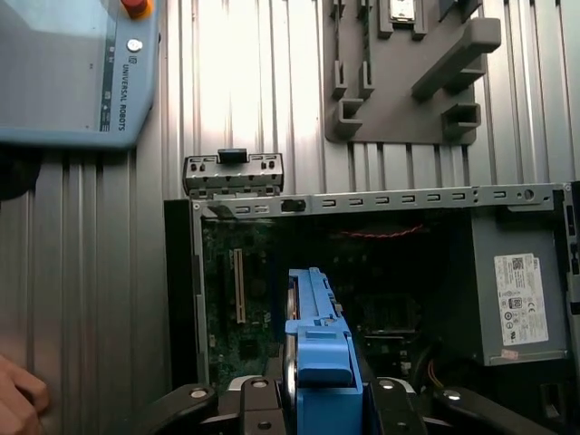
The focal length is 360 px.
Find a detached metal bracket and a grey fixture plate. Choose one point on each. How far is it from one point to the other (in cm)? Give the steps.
Detached metal bracket: at (234, 175), depth: about 32.2 cm
Grey fixture plate: at (399, 73), depth: about 47.9 cm
Offset in the image plane: about 25.1 cm
Depth offset = 47.9 - 32.2 = 15.7 cm
Distance = sqrt(offset in the image plane^2 + depth offset^2) = sqrt(25.1^2 + 15.7^2) = 29.6 cm
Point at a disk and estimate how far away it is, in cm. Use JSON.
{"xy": [317, 336], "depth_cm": 12.1}
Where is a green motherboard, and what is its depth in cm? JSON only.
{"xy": [236, 300], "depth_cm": 41.9}
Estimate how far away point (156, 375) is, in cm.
43.2
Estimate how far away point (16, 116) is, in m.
0.409
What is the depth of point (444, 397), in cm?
10.4
